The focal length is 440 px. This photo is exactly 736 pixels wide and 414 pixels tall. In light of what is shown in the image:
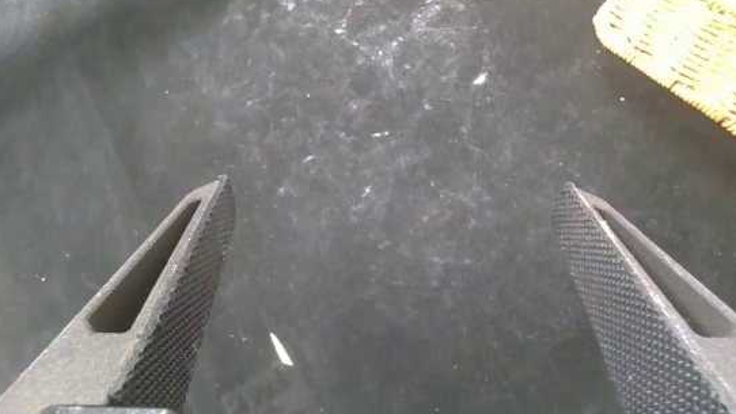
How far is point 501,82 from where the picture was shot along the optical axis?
0.286m

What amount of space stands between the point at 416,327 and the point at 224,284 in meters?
0.125

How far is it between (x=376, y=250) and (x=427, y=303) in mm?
43

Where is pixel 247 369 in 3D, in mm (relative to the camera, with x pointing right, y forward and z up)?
(-70, 255, -96)

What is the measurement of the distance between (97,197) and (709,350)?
0.373m

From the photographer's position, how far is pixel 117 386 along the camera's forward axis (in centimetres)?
7.3

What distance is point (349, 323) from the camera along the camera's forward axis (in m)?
0.250

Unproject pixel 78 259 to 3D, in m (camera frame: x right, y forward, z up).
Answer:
(-0.212, 0.317, -0.039)

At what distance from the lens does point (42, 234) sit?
335mm

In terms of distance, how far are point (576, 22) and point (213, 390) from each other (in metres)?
0.322

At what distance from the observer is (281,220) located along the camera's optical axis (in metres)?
0.287

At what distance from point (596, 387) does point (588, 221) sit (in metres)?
0.129

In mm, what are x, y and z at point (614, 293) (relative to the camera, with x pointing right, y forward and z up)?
(60, 107, -21)

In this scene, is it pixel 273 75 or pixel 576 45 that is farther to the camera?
pixel 273 75

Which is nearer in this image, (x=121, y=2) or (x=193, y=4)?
(x=193, y=4)

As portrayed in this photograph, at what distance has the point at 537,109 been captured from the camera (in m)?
0.272

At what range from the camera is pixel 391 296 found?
0.251 meters

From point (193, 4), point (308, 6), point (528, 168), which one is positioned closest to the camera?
point (528, 168)

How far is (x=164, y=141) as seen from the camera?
1.114 ft

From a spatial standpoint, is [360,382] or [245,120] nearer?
[360,382]

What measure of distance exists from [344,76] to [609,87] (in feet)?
0.562

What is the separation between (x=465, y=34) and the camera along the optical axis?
1.009 ft

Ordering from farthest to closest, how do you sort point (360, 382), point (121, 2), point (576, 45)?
point (121, 2) > point (576, 45) > point (360, 382)
